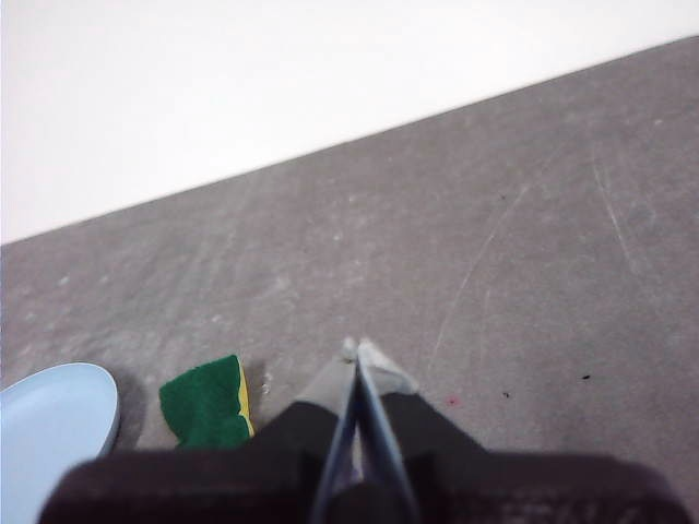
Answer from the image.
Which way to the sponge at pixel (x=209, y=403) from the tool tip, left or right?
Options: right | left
left
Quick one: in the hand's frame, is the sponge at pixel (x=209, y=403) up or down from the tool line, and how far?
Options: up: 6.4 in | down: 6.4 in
down: 6.4 in
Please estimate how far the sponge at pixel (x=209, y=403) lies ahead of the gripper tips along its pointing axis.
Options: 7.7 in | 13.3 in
7.7 in
